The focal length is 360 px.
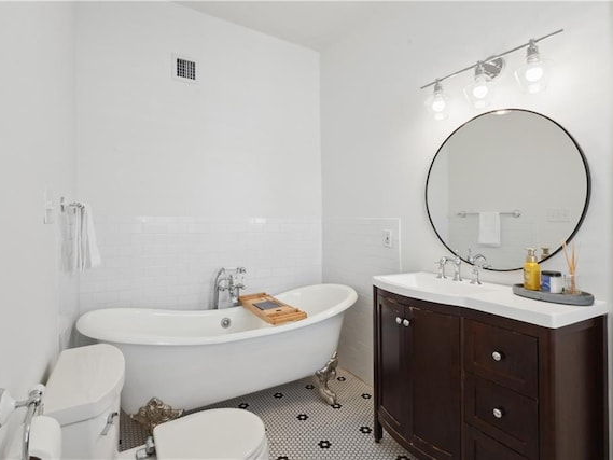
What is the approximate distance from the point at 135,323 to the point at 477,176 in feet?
7.81

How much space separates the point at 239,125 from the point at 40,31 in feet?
5.70

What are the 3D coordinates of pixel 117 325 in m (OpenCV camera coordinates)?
(-1.23, 0.63, 2.35)

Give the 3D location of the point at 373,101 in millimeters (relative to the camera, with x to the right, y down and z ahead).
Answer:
(526, -1008, 2786)

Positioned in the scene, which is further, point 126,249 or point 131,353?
point 126,249

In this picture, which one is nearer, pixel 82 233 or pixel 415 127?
pixel 82 233

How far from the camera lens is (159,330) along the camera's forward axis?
2.49 m

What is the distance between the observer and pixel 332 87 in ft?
10.7

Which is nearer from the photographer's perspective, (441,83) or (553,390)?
(553,390)

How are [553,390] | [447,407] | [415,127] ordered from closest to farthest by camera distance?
[553,390]
[447,407]
[415,127]

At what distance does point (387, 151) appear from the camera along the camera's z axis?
2.66 metres

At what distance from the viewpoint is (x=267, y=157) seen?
10.4 ft

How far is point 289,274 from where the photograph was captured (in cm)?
323

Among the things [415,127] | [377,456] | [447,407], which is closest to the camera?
[447,407]

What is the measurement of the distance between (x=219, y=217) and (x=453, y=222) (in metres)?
1.79

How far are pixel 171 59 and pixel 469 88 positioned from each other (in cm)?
216

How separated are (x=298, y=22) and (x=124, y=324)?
267 centimetres

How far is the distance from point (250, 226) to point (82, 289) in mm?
1288

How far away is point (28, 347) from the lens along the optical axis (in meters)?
1.12

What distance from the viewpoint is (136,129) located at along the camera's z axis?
2.63 m

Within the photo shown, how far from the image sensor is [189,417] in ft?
4.91

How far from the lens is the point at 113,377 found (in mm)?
1307

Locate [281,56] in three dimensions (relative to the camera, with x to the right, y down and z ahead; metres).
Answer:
(-0.22, -1.57, 3.23)
